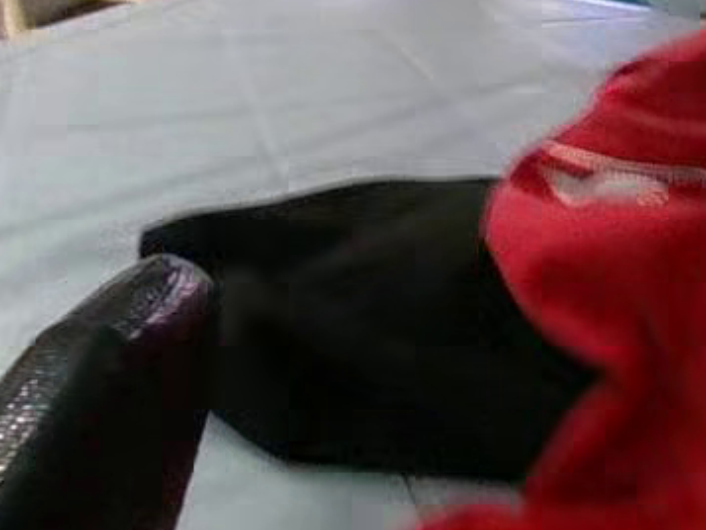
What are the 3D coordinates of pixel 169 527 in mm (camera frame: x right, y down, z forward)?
(-19, 28, 88)

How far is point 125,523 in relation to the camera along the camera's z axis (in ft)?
0.246

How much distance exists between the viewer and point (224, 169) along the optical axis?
12.22 inches

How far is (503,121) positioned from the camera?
14.78 inches

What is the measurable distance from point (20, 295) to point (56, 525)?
186 millimetres

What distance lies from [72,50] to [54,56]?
0.013m

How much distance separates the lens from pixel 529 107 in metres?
0.393

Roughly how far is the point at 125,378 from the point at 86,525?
1.3 cm

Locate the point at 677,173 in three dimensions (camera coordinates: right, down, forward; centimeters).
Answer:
(7.7, -2.2, 18.6)

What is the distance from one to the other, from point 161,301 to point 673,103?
15.2 cm

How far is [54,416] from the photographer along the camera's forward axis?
0.067 m

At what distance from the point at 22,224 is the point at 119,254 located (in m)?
0.037

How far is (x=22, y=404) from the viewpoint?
0.068 m

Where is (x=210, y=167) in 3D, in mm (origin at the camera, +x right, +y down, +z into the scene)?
(-54, -38, 311)

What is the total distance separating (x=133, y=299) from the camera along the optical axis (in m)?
0.085

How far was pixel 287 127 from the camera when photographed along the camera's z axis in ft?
1.145

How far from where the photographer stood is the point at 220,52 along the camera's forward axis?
1.404 feet
